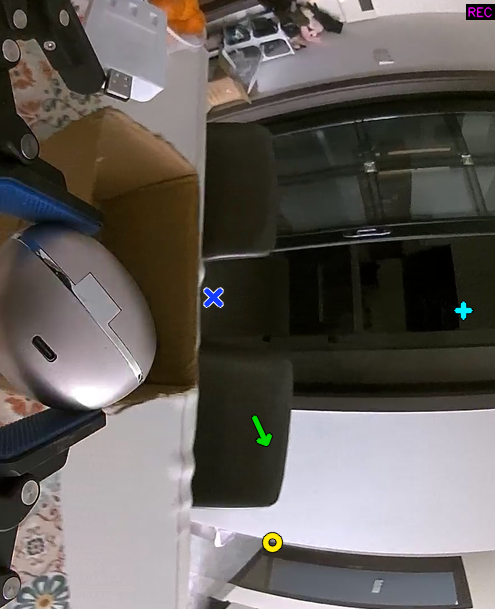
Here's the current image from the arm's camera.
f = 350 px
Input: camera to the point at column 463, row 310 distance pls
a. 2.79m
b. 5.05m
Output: a
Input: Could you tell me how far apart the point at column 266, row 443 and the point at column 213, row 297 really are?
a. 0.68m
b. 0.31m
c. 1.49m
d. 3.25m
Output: c
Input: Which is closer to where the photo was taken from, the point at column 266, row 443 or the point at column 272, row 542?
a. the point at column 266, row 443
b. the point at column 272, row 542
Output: a
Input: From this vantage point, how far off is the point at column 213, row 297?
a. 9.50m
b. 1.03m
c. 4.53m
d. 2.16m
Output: d
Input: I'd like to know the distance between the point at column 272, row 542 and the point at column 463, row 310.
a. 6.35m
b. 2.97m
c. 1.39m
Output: b
